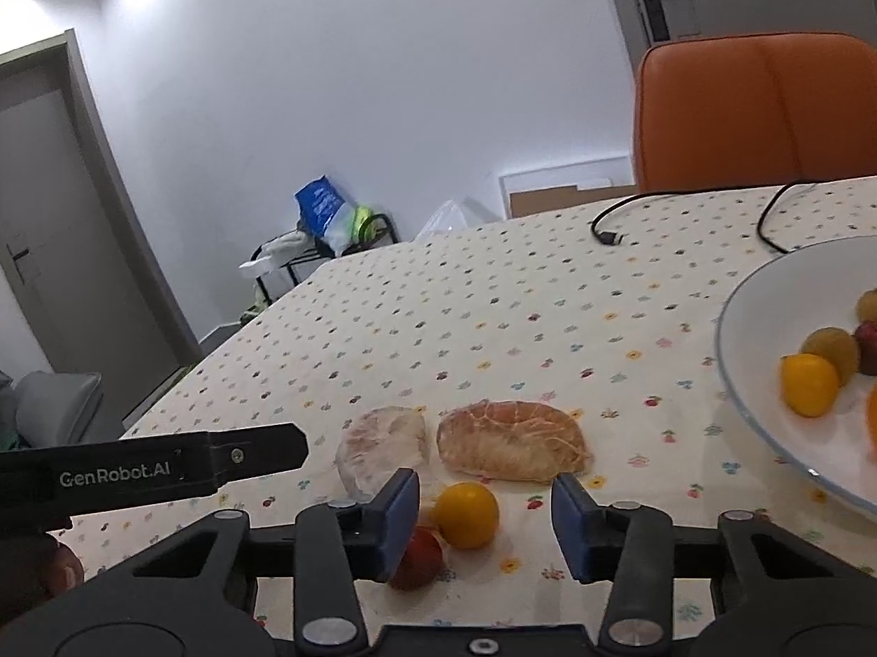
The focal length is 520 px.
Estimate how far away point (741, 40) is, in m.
0.533
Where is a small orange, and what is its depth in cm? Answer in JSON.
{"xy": [466, 514], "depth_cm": 18.5}
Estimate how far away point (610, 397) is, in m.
0.244
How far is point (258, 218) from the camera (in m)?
2.180
